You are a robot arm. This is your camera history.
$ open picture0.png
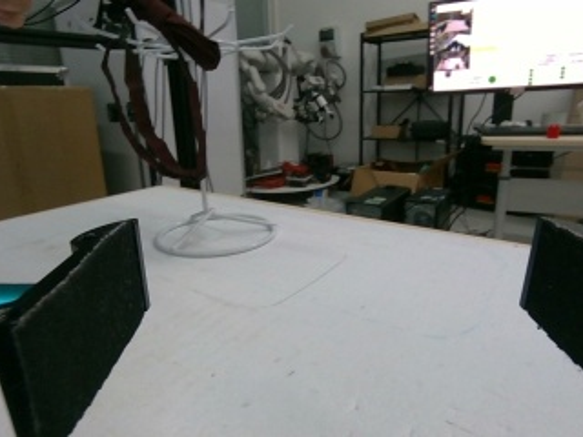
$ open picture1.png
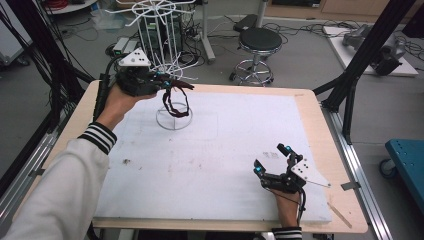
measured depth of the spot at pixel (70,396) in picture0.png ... 0.062 m
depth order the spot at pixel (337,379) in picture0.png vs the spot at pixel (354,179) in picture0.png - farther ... The spot at pixel (354,179) in picture0.png
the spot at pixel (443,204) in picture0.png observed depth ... 1.809 m
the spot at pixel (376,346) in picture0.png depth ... 0.246 m
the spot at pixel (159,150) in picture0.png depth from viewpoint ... 0.345 m
